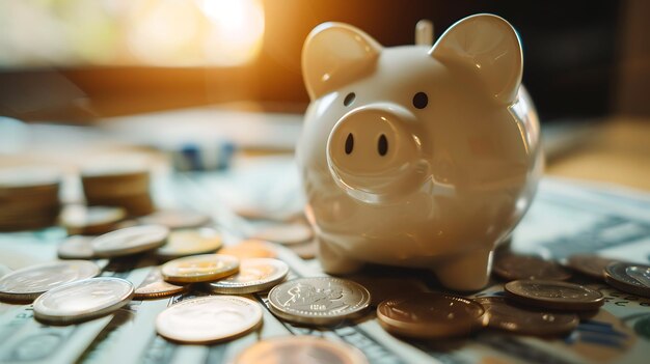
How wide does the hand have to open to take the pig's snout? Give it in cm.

2.2cm

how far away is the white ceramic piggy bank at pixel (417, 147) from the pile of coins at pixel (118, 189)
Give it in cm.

15.5cm

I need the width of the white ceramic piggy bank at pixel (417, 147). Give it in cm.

5.8cm

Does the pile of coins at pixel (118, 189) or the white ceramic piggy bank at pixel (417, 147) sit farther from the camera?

the pile of coins

